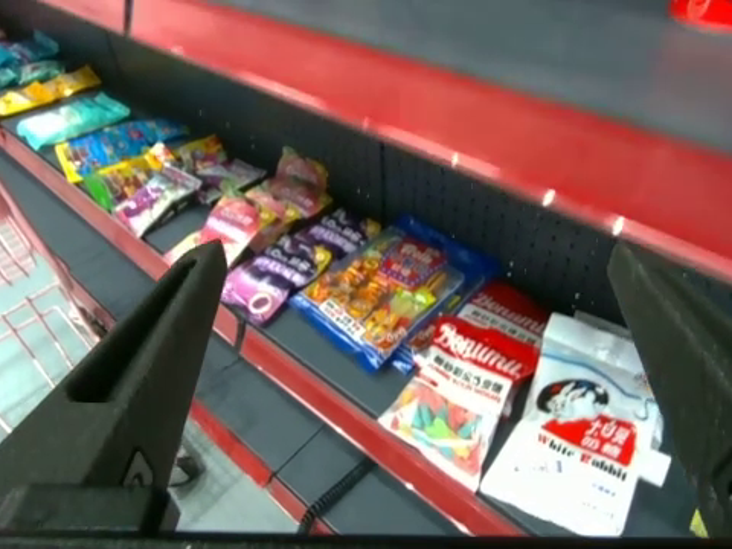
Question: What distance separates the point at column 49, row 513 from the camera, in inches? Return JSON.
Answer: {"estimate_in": 2.5}

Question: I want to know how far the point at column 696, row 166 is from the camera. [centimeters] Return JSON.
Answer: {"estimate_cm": 18.8}

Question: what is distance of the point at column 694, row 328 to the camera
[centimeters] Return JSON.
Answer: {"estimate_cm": 9.2}

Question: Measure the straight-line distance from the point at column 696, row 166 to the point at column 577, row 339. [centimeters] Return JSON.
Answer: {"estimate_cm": 41.4}

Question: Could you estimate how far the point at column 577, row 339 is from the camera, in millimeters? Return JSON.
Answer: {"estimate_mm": 568}

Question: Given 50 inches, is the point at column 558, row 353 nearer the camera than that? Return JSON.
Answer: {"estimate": true}

